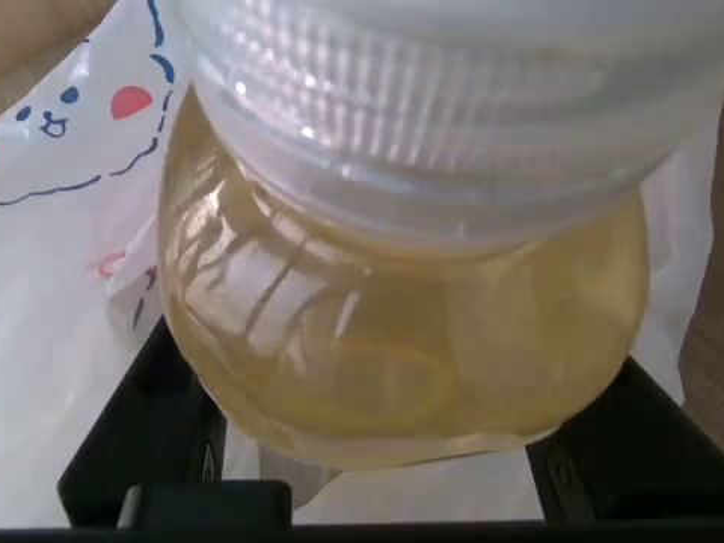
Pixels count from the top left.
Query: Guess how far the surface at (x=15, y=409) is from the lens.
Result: 14.6cm.
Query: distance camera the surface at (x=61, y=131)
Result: 11.9cm.
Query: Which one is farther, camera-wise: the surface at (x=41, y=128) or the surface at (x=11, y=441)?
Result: The surface at (x=11, y=441).
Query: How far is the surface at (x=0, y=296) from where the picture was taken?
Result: 13.1cm.
